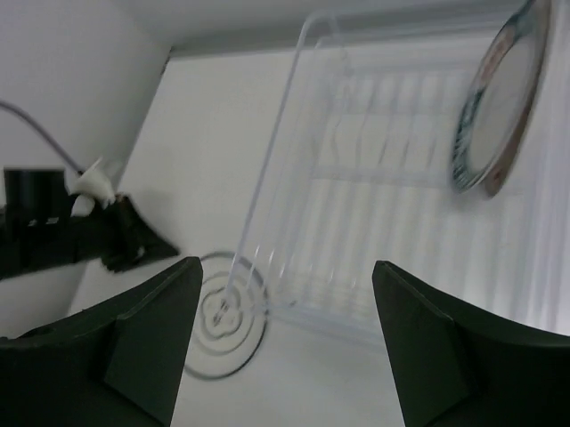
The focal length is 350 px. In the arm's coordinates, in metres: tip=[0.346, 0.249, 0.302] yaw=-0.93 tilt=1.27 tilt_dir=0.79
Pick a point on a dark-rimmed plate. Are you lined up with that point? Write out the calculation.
Dark-rimmed plate: at (499, 98)
Spot straight below the gripper: (409, 324)
Gap right in the image ≈ 0.131 m
Gap up in the image ≈ 0.202 m
Image right, in the arm's axes = (cos(yaw), sin(yaw)) = (cos(-0.93), sin(-0.93)) = (0.598, -0.802)
Image up, in the arm's axes = (-sin(yaw), cos(yaw)) = (0.802, 0.598)
Move = gap right × image right + gap up × image up = 0.131 × (0.598, -0.802) + 0.202 × (0.802, 0.598) = (0.240, 0.016) m
New position = tip + move = (0.346, 0.249) + (0.240, 0.016) = (0.586, 0.265) m
Length of the move = √(0.240² + 0.016²) = 0.241 m
Lined up (within 0.02 m)? 0.241 ≥ 0.02, so no
